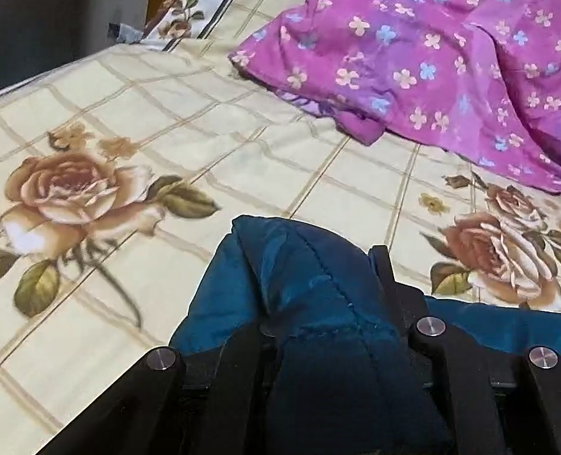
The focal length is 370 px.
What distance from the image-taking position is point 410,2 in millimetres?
597

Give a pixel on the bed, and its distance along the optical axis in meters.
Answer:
[54,317], 0.233 meters

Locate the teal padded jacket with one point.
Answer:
[328,317]

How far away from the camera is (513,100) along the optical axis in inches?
28.31

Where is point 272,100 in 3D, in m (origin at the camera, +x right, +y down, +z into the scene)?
(-0.017, -0.212, 0.595)

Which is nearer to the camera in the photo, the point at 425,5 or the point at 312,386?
the point at 312,386

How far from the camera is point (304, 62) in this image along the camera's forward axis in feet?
1.953

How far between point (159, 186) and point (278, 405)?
33.0 cm

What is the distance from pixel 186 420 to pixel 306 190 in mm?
361

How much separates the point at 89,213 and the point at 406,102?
0.535m

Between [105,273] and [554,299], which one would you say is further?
[554,299]

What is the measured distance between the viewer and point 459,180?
1.679 feet

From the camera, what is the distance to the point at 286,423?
69 millimetres

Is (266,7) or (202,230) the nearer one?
(202,230)

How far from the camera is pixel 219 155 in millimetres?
429

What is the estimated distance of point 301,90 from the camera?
593mm

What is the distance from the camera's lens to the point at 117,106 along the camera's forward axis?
45.0cm

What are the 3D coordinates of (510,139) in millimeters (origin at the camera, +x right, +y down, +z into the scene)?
(541, -198, 728)

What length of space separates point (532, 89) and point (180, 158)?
80.2 cm
